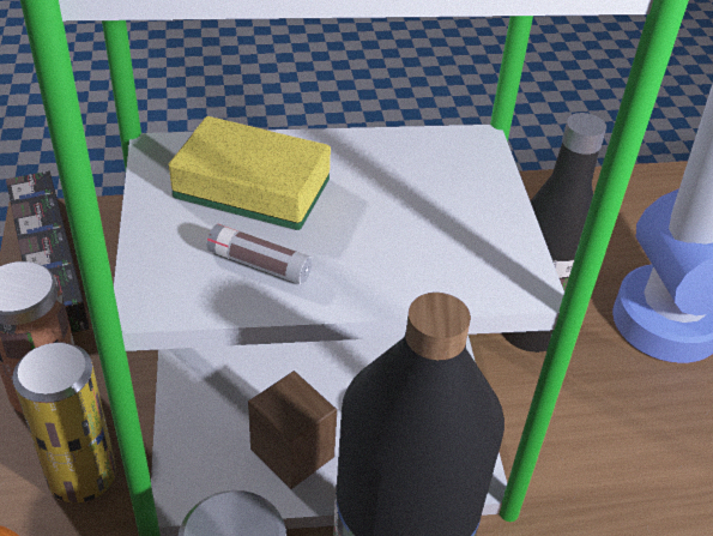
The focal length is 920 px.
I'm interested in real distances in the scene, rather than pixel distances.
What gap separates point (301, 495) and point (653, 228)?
382mm

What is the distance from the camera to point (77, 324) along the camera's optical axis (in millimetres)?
821

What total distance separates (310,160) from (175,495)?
28.2 centimetres

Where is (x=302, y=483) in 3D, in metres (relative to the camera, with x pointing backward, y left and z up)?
(-0.709, 0.042, -0.167)

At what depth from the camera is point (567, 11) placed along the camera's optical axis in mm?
413

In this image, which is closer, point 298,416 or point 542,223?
point 298,416

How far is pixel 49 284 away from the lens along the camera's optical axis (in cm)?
69.2

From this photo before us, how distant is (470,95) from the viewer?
7.892 feet

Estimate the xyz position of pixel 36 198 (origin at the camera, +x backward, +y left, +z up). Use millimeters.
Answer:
(-901, 316, 69)

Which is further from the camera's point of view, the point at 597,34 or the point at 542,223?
the point at 597,34

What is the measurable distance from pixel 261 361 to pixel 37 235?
25.5cm

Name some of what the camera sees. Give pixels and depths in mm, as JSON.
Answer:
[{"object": "block", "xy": [292, 428], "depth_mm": 667}, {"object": "box", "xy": [46, 239], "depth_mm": 860}, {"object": "can", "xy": [66, 421], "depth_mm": 630}, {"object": "jar", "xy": [20, 315], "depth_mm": 674}]

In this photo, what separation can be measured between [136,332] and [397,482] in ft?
0.58

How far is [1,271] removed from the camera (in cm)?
69.9

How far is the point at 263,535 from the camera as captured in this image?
558mm

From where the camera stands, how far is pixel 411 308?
1.445ft

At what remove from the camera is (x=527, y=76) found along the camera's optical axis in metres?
2.49

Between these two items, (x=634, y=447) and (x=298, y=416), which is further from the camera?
(x=634, y=447)
